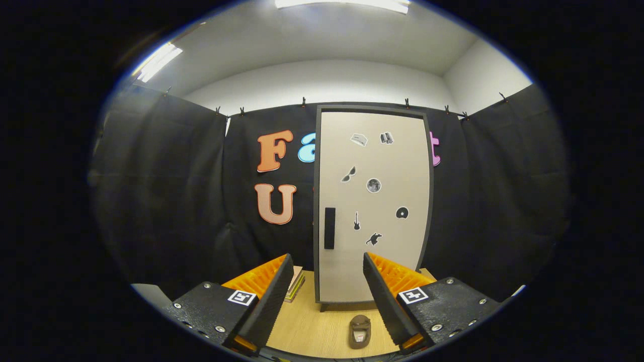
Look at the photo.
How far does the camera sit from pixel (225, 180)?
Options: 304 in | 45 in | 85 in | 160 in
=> 45 in
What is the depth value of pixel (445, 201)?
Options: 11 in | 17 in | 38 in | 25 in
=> 38 in
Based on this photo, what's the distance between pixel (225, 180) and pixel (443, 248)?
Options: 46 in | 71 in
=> 71 in
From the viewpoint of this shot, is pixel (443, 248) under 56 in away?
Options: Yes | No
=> Yes
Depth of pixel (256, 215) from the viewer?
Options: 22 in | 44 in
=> 44 in
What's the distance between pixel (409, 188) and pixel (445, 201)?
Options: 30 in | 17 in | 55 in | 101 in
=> 30 in
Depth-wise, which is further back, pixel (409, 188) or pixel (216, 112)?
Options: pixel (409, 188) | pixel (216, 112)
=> pixel (216, 112)
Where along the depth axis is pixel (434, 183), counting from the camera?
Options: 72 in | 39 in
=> 39 in
